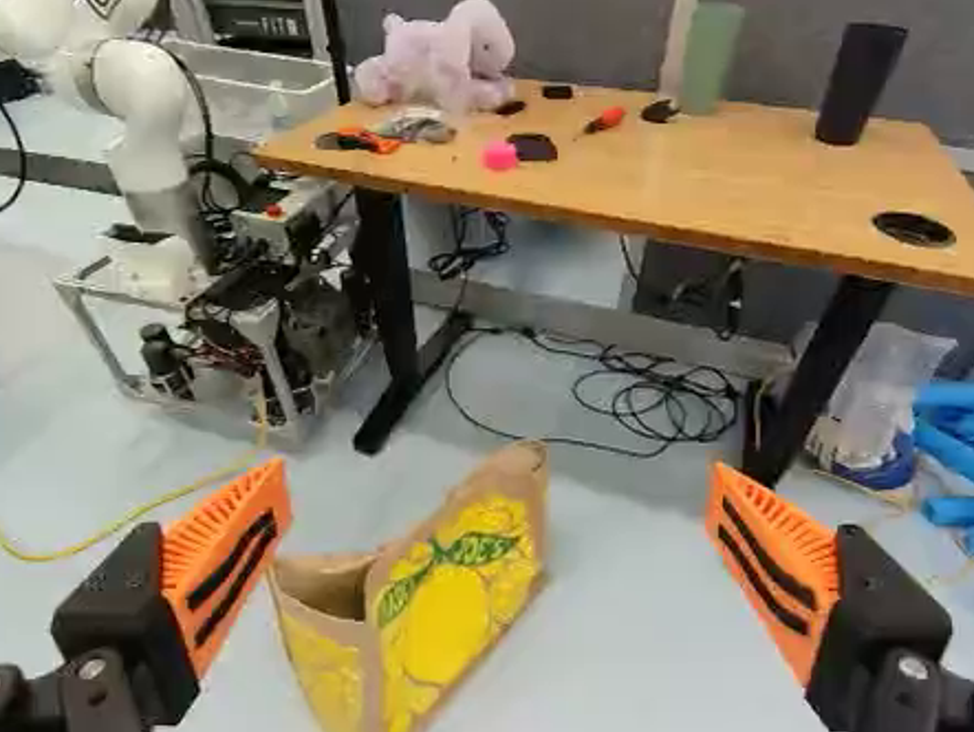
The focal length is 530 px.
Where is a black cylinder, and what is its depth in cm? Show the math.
Pixel: (856, 82)
Opposite edges: (831, 75), (882, 91)
Size in the image = √((882 - 831)² + (91 - 75)²) = 53 px
Physical size ≈ 7.9 cm
Depth = focal length × physical size / size in the image = 530 × 7.9 / 53 = 79.0 cm
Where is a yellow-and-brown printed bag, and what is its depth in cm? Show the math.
Pixel: (455, 620)
Opposite edges: (297, 683), (544, 560)
Size in the image = √((544 - 297)² + (683 - 560)²) = 276 px
Physical size ≈ 44.4 cm
Depth = focal length × physical size / size in the image = 530 × 44.4 / 276 = 85.3 cm
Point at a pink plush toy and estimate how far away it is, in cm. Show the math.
Pixel: (439, 54)
Opposite edges: (384, 46), (513, 61)
Size in the image = √((513 - 384)² + (61 - 46)²) = 130 px
Physical size ≈ 23.4 cm
Depth = focal length × physical size / size in the image = 530 × 23.4 / 130 = 95.4 cm
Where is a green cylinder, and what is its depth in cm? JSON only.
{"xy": [710, 54], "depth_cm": 91.8}
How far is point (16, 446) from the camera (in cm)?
128.8
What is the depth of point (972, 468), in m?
1.082
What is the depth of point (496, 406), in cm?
140.6
